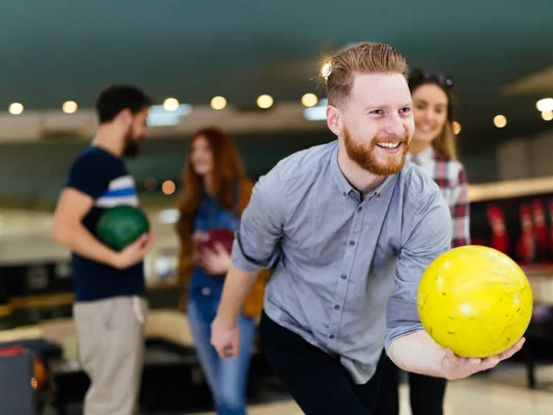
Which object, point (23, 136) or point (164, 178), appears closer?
point (23, 136)

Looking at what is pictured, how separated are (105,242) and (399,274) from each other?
1.64 metres

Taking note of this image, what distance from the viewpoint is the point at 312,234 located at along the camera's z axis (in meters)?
2.18

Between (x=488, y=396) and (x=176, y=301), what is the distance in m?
4.65

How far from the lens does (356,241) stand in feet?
7.12

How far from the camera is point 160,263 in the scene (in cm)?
1156

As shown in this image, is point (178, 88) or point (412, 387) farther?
point (178, 88)

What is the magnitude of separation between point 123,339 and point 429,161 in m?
1.42

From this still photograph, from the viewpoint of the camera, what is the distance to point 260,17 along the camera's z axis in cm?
514

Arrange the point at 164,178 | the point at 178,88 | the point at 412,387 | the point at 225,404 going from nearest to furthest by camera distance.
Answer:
the point at 412,387 → the point at 225,404 → the point at 178,88 → the point at 164,178

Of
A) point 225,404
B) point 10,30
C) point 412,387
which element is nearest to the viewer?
point 412,387

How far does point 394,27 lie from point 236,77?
1.60 m

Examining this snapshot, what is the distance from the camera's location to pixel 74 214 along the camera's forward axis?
3349mm

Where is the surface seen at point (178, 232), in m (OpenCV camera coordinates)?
(-0.46, 0.12, 3.90)

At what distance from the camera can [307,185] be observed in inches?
84.7

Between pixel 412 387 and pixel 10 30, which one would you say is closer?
pixel 412 387

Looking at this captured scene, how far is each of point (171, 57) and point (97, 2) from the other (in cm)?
122

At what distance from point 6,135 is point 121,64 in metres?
2.37

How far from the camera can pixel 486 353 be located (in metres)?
1.73

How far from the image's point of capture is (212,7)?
4917 mm

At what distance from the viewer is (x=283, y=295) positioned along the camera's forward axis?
7.66 ft

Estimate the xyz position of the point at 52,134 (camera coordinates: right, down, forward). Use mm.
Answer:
(-2168, -708, 8017)

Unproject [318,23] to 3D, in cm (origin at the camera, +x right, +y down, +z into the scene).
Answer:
(27, -118, 533)
